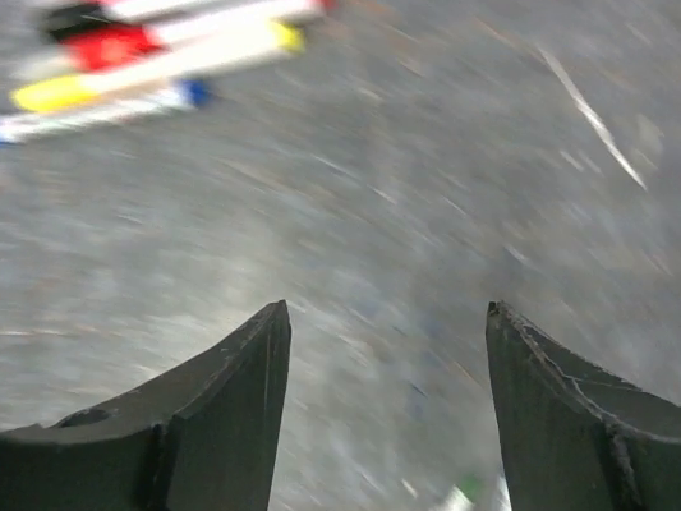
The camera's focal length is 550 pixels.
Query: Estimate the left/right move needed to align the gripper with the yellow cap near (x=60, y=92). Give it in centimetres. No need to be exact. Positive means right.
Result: -14
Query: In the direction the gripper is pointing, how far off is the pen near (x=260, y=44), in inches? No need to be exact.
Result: 5
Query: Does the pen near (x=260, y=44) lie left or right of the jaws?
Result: left
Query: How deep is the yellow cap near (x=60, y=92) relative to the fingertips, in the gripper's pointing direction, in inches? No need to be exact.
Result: 5
